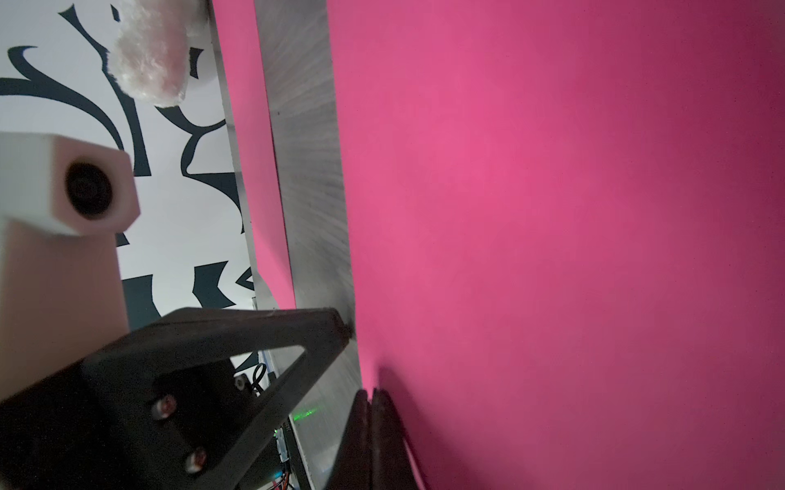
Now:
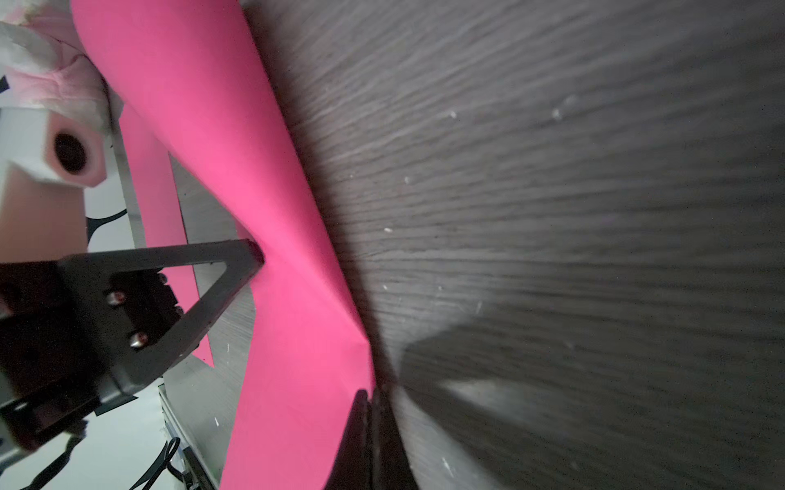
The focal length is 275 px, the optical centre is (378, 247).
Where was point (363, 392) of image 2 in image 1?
on the gripper
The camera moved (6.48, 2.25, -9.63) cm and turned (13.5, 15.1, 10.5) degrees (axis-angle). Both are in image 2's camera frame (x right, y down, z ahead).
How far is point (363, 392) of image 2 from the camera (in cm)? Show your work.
In image 1: it moves with the camera, so can't triangulate
Estimated depth ~ 9.1 cm
